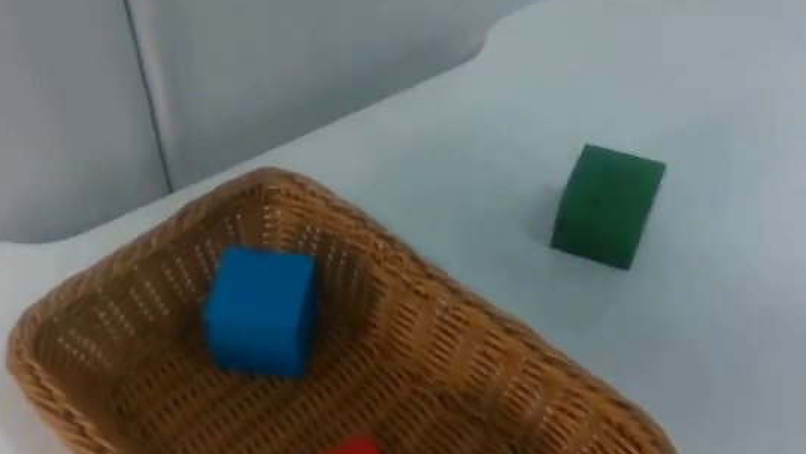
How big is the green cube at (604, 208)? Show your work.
True span ≈ 6.6 cm
Endpoints: (588, 259), (623, 154)
Span in the image = √((623 − 588)² + (259 − 154)²) = 111 px
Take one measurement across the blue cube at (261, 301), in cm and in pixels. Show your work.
True span ≈ 6.6 cm
Endpoints: (251, 370), (269, 251)
Span in the image = √((269 − 251)² + (370 − 251)²) = 120 px
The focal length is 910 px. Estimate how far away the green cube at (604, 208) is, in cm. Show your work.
Distance from the camera = focal length × true span / span in the image = 910 × 6.6 / 111 = 54.1 cm
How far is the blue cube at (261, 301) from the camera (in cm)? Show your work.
Distance from the camera = focal length × true span / span in the image = 910 × 6.6 / 120 = 50.0 cm
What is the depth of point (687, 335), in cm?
52.8
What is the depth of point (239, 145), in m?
0.663
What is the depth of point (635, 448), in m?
0.411
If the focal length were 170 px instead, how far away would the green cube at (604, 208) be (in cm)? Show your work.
Distance from the camera = focal length × true span / span in the image = 170 × 6.6 / 111 = 10.1 cm
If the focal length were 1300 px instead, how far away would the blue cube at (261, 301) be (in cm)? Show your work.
Distance from the camera = focal length × true span / span in the image = 1300 × 6.6 / 120 = 71.5 cm
